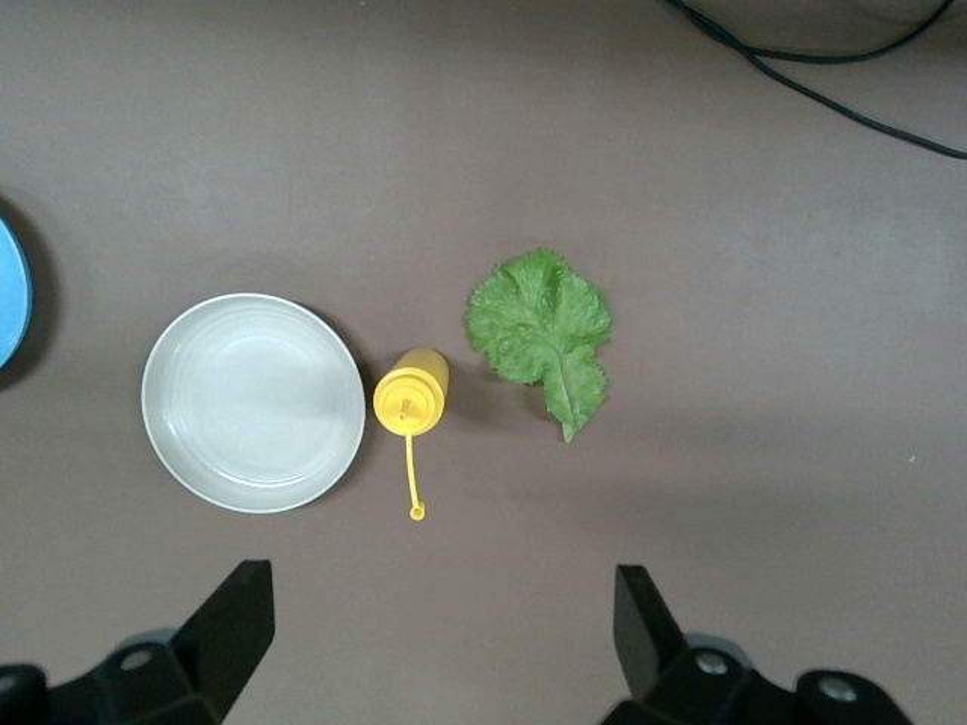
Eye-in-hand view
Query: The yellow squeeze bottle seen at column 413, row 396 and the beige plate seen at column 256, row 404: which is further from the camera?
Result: The beige plate.
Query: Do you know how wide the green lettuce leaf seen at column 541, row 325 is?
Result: 14.4 centimetres.
